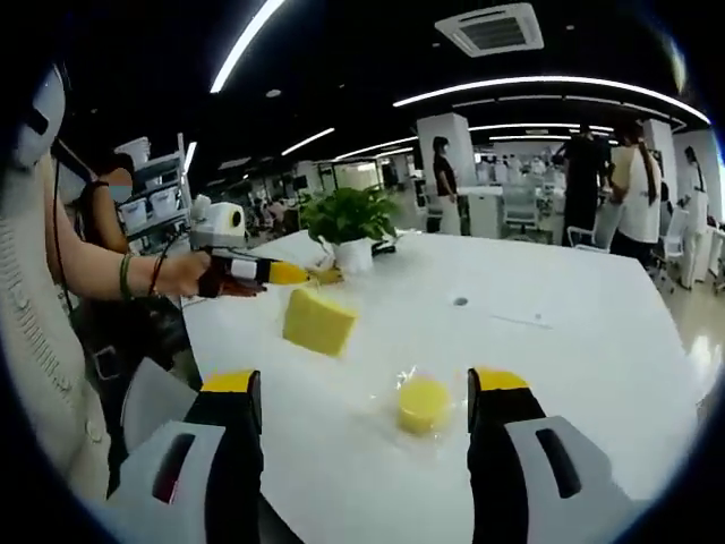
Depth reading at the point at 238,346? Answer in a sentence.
The range from the camera to the point at 238,346 is 558 mm.
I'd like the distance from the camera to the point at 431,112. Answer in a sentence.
The camera sees the point at 431,112 at a depth of 4932 mm.
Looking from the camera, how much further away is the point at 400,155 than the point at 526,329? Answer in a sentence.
The front-to-back separation from the point at 526,329 back to the point at 400,155 is 5057 mm.
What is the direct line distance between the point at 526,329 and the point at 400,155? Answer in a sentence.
The point at 526,329 and the point at 400,155 are 5876 mm apart.
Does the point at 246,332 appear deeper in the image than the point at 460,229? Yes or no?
no
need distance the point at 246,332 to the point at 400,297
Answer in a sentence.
The distance of the point at 246,332 from the point at 400,297 is about 465 mm.
